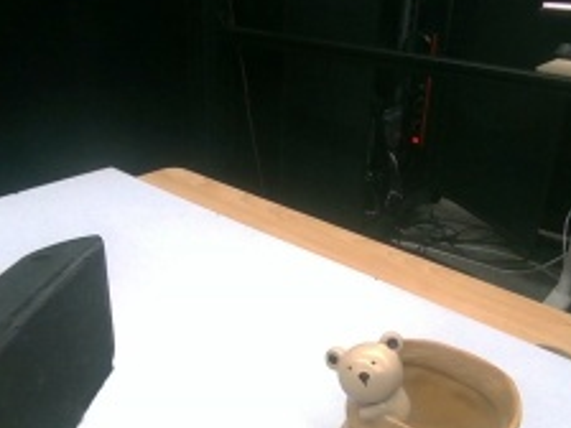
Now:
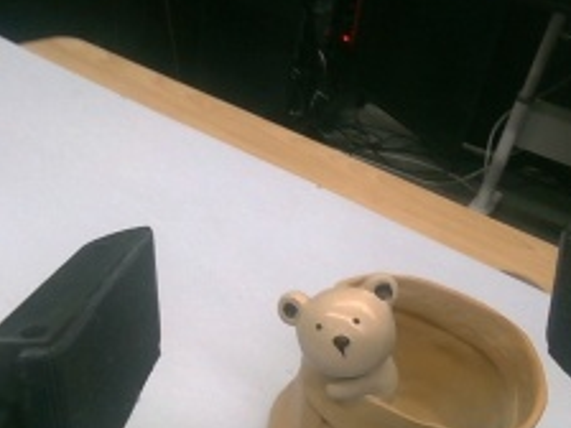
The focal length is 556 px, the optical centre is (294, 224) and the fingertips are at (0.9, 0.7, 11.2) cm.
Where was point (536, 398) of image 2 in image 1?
[513, 421]
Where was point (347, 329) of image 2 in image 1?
[367, 368]
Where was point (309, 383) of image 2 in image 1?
[350, 413]
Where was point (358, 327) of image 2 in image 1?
[374, 366]
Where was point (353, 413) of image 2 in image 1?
out of view
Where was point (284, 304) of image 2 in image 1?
[328, 356]
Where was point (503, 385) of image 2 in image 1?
[498, 419]
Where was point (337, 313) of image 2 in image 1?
[362, 358]
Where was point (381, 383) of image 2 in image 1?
[395, 407]
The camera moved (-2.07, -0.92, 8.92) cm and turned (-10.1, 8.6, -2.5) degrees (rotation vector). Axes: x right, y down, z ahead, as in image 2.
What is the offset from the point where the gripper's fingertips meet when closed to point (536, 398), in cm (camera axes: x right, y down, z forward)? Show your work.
Match in image 1: (513, 421)
Lens distortion: small
Corrected for the turn = (513, 421) rotated by (10.1, -8.6, 2.5) degrees = (408, 317)
Disparity in x = 408 - 536 = -128 px
Pixels from centre = 408 - 294 = 114 px
Depth = (focal length × move right - pixels from centre × move ahead) / disparity = (556 × (-2.07) - 114 × 8.92) / (-128) = (-1150.92 - 1016.88) / (-128) = -2167.8 / (-128) = 16.9 cm
Right of the camera = (x - centre x) × depth / focal length = (536 - 294) × 16.9 / 556 = 7.4 cm
Down from the camera = (y - centre y) × depth / focal length = (398 - 224) × 16.9 / 556 = 5.3 cm
From the fingertips = (right, down, depth) - fingertips = (7.4, 5.3, 16.9) - (0.9, 0.7, 11.2) = (6.5, 4.6, 5.7) cm
Between the fingers? no
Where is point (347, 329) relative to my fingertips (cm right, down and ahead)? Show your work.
Match in image 1: (367, 368)
Lens distortion: small
Corrected for the turn = (367, 368) rotated by (10.1, -8.6, 2.5) degrees = (278, 267)
Disparity in x = 278 - 347 = -69 px
Pixels from centre = 278 - 294 = -16 px
Depth = (focal length × move right - pixels from centre × move ahead) / disparity = (556 × (-2.07) - (-16) × 8.92) / (-69) = (-1150.92 - (-142.72)) / (-69) = -1008.2 / (-69) = 14.6 cm
Right of the camera = (x - centre x) × depth / focal length = (347 - 294) × 14.6 / 556 = 1.4 cm
Down from the camera = (y - centre y) × depth / focal length = (329 - 224) × 14.6 / 556 = 2.8 cm
From the fingertips = (right, down, depth) - fingertips = (1.4, 2.8, 14.6) - (0.9, 0.7, 11.2) = (0.5, 2.1, 3.4) cm
Between the fingers? no
